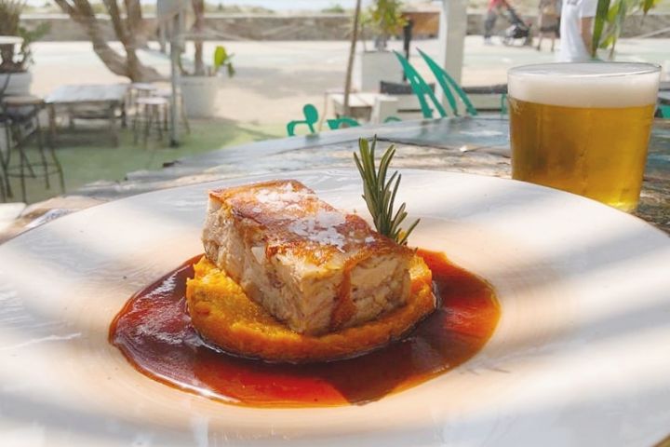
Question: which is nearer, the roasted pork belly at [303, 256] or the glass of beer at [582, 128]
Answer: The roasted pork belly

Question: What's the range from the camera to the glossy sauce pool at [302, 385]? A rough figure will do.
Answer: About 0.39 meters

Question: Which of the two, the spot at [590, 340] or the rosemary sprig at [381, 191], is further from the camera?
Answer: The rosemary sprig at [381, 191]

